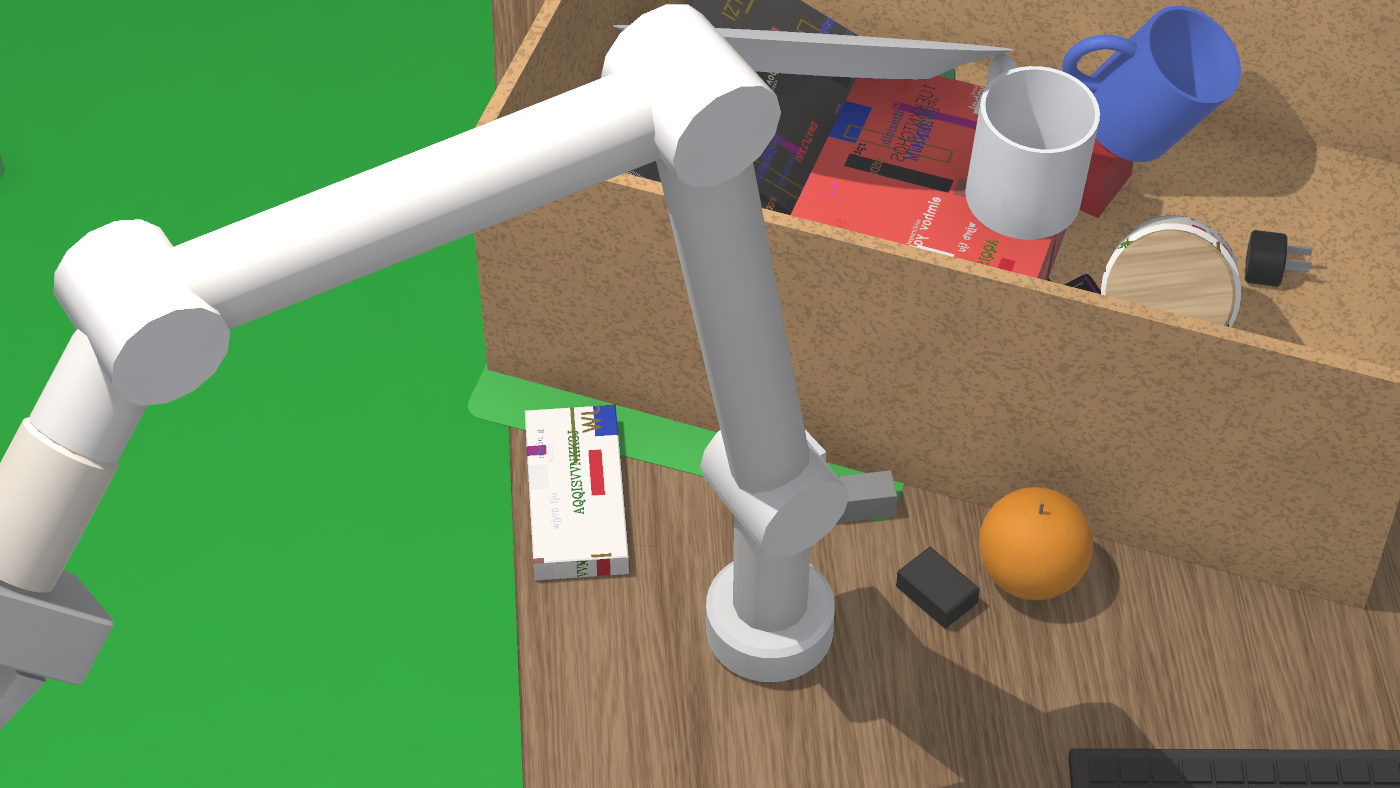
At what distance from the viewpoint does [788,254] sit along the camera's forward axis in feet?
5.61

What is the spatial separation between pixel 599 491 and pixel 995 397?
0.872ft

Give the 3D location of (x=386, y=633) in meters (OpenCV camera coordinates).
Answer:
(-0.289, 0.221, 2.584)

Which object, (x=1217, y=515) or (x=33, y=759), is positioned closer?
(x=1217, y=515)

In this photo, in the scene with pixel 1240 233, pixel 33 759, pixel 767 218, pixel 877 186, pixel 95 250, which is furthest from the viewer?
pixel 33 759

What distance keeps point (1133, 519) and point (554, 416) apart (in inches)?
15.13

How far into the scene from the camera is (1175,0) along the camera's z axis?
197.4 cm

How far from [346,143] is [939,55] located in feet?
4.42

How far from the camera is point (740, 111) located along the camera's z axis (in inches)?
52.40

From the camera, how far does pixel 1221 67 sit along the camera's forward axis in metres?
1.93

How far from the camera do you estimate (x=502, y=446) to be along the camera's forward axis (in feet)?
8.93

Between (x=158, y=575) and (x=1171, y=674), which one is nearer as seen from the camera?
(x=1171, y=674)

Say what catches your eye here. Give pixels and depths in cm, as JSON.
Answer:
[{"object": "mug", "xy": [1143, 91], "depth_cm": 190.0}, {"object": "box", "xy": [576, 493], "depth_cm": 181.5}]

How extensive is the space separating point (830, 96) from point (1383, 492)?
19.81 inches

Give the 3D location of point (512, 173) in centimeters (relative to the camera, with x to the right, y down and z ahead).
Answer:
(-8.9, -10.5, 132.9)

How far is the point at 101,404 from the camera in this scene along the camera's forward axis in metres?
1.32

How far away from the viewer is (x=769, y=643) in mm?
1725

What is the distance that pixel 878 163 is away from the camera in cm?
184.3
